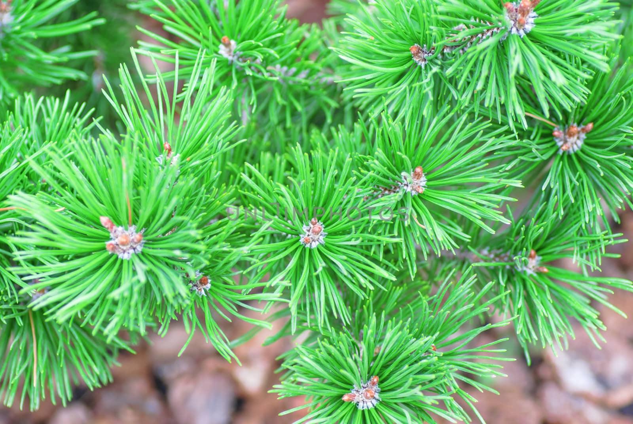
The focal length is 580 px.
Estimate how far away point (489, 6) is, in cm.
23.2
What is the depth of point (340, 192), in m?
0.245
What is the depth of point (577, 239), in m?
0.261
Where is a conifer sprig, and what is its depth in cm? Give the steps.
Pixel: (394, 361)
Edge pixels: (280, 395), (505, 323)
Size in the image = √((505 − 280)² + (395 − 323)²) = 236 px
Actual size ≈ 10.0 cm
Depth = focal length × actual size / size in the image = 580 × 10.0 / 236 = 24.6 cm
